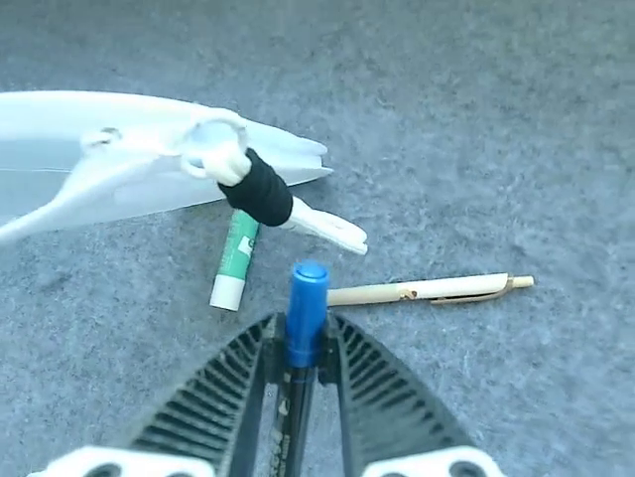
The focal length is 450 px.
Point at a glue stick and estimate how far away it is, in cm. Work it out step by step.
Position in the image: (236, 260)
Edge pixels: (221, 257), (249, 264)
Size in pixels = √((249 - 221)² + (264 - 257)²) = 29 px
True size ≈ 2.0 cm
Distance = focal length × true size / size in pixels = 450 × 2.0 / 29 = 31.0 cm
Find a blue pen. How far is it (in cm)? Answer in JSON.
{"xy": [309, 292], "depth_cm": 11.8}
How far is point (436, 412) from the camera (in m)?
0.090
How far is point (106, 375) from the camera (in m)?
0.337
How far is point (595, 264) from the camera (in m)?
0.252
